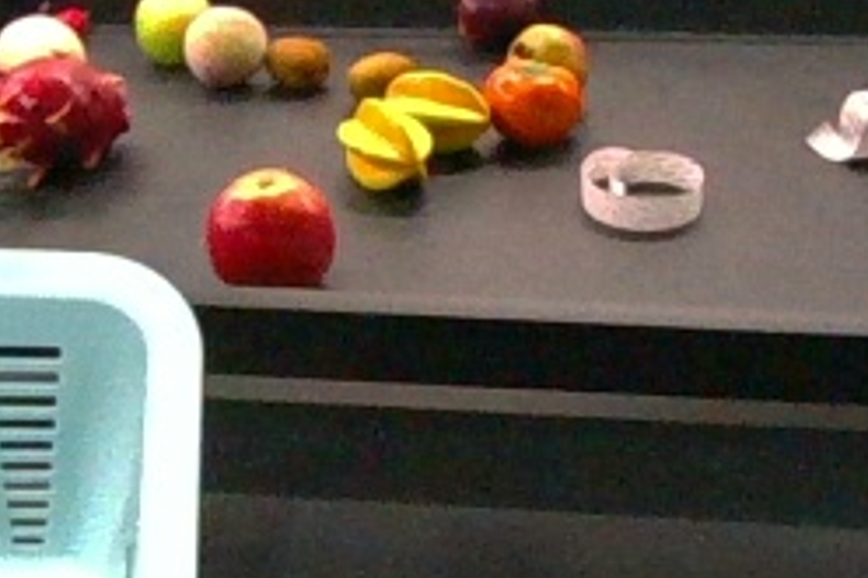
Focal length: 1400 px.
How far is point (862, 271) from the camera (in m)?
1.026
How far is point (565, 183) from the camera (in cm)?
115.7
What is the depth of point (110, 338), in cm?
43.5
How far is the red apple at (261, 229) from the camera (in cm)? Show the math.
Physical size ≈ 9.2 cm
Opposite edges: (204, 229), (334, 229)
Size in the image = 334 - 204 = 130 px
Distance from the camera = focal length × physical size / size in the image = 1400 × 9.2 / 130 = 99.1 cm
